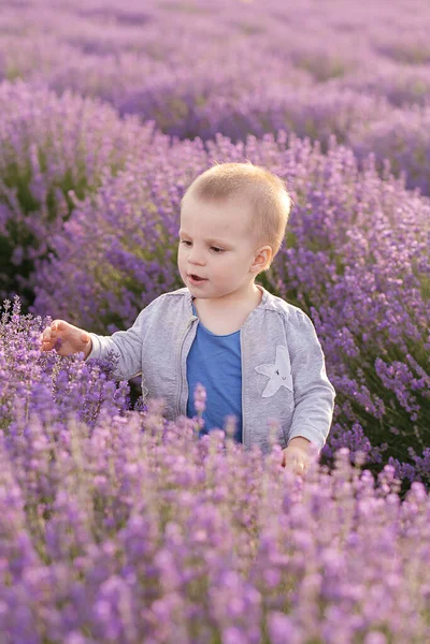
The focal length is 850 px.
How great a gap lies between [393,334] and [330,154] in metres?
1.47

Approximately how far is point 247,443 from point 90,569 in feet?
4.11

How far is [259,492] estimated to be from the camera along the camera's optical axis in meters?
1.75

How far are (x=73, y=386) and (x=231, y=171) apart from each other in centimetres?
77

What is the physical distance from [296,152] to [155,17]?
11745 millimetres

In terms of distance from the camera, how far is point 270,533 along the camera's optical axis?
1.38 meters

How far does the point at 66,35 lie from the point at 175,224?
30.6 ft

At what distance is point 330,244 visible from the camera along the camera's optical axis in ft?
11.9

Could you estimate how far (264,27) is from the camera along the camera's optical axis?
46.6ft

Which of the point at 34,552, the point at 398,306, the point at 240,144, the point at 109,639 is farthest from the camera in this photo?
the point at 240,144

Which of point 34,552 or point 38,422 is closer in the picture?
point 34,552

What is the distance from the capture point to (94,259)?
13.2 feet

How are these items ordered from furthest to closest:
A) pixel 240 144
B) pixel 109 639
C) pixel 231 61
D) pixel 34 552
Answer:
1. pixel 231 61
2. pixel 240 144
3. pixel 34 552
4. pixel 109 639

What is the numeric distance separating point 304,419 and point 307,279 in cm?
105

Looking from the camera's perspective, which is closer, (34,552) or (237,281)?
(34,552)

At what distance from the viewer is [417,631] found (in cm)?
126

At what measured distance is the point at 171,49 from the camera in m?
11.5

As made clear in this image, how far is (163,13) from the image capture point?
15617 mm

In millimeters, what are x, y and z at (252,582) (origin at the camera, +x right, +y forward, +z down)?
(63, 1430, 441)

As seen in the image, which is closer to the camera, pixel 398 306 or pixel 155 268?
pixel 398 306

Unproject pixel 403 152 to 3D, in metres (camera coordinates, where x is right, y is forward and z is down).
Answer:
(1.36, 6.08, -1.22)

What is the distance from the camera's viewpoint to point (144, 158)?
493cm

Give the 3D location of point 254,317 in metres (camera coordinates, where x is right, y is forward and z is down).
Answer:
(0.12, 2.60, -0.01)
